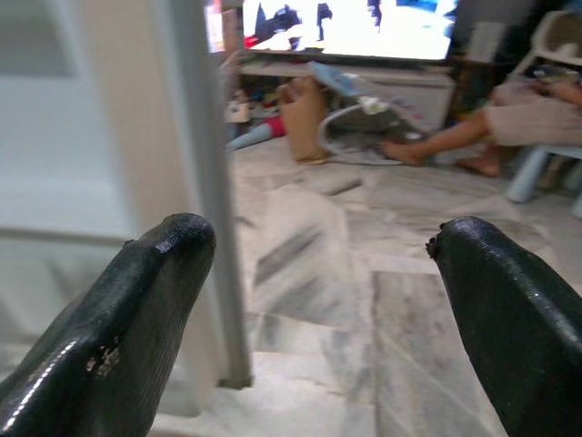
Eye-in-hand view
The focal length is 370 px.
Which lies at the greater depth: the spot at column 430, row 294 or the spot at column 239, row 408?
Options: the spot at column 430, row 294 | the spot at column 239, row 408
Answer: the spot at column 430, row 294
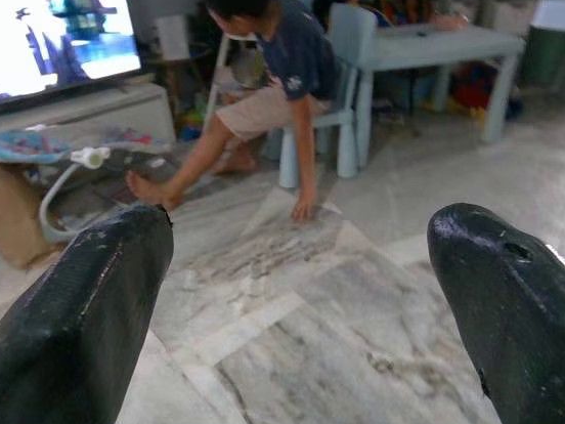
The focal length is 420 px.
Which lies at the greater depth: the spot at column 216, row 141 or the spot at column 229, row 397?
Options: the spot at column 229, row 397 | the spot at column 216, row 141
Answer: the spot at column 216, row 141
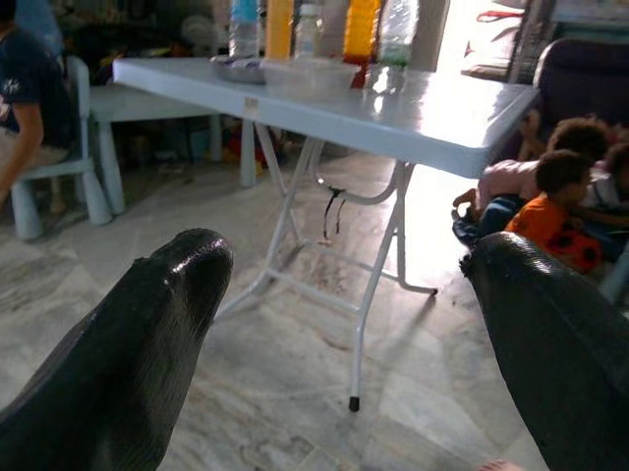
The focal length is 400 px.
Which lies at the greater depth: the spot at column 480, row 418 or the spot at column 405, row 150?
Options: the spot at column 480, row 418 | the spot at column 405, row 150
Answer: the spot at column 480, row 418
